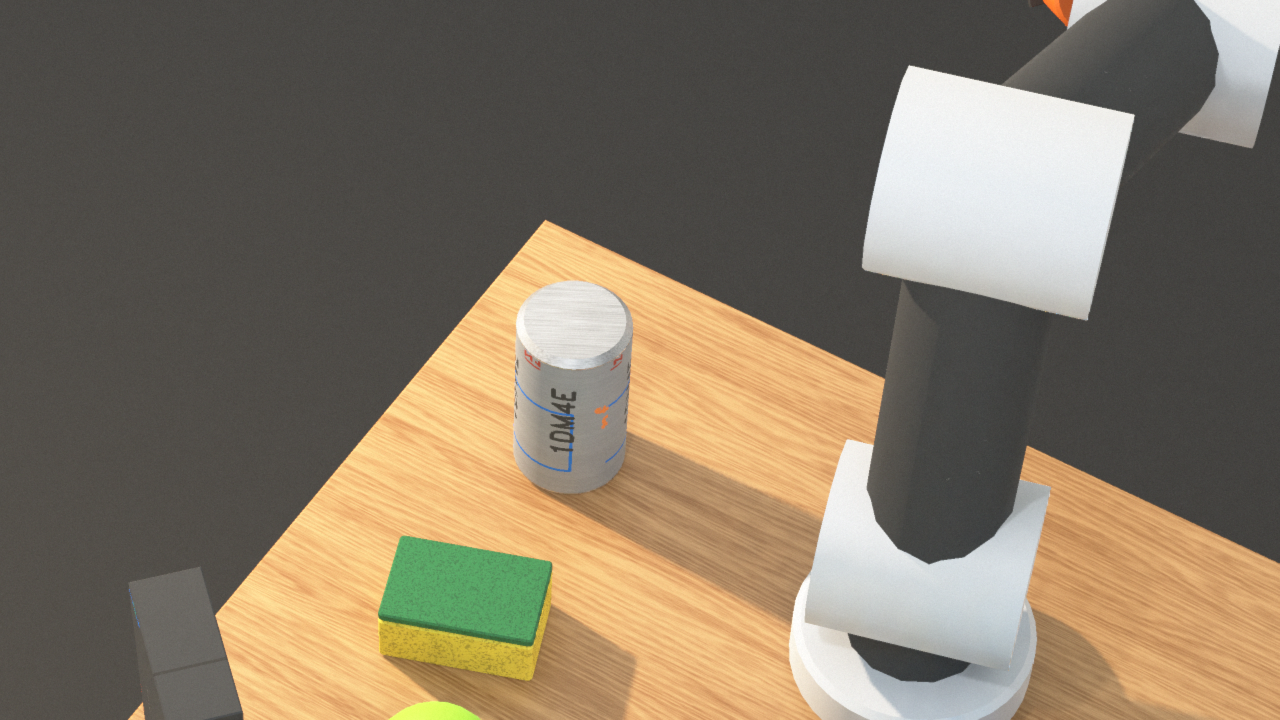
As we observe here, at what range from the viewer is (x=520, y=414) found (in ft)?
6.425

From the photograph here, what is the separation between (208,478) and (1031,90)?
141.1 centimetres

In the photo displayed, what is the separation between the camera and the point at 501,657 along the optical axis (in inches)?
74.46

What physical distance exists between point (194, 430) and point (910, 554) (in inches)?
51.68

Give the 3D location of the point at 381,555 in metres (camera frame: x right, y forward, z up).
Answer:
(-0.149, 1.958, -0.112)

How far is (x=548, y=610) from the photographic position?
193.0cm

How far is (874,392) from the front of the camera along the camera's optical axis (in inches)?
80.78

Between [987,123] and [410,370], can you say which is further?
[410,370]

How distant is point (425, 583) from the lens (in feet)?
6.223

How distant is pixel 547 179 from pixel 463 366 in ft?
3.844

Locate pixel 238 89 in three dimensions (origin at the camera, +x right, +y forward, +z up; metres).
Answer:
(-0.386, 3.267, 0.260)

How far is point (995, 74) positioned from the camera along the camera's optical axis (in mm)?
3325

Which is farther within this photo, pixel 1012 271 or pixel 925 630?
pixel 925 630

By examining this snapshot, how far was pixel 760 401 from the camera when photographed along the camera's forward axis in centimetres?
204.3

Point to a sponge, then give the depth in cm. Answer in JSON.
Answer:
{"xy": [465, 607], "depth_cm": 188.8}

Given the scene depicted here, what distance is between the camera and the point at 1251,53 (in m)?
1.833

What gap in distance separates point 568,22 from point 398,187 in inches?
10.87

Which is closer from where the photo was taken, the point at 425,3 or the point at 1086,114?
the point at 1086,114
